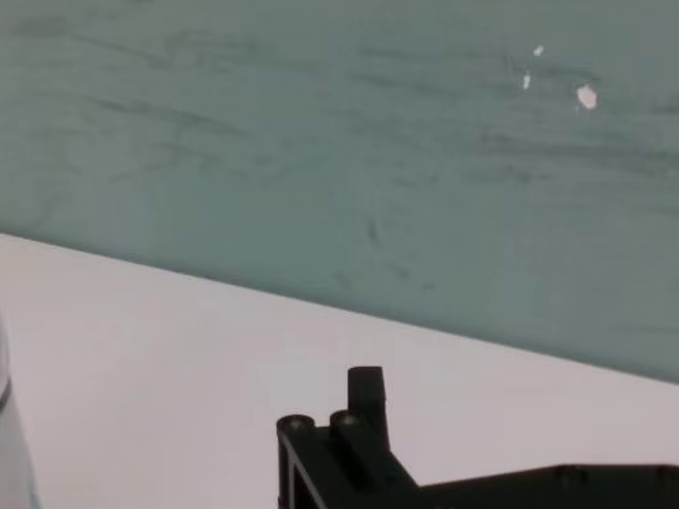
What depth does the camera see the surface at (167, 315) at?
45.7 centimeters.
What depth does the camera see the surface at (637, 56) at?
33.1 centimeters.
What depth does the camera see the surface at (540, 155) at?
36.7 centimeters.
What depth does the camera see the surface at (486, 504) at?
11.4 centimeters.
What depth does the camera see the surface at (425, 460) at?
32.4 centimeters.
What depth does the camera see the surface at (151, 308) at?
46.8 centimeters.
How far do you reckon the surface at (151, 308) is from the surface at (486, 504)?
37.5 centimeters.
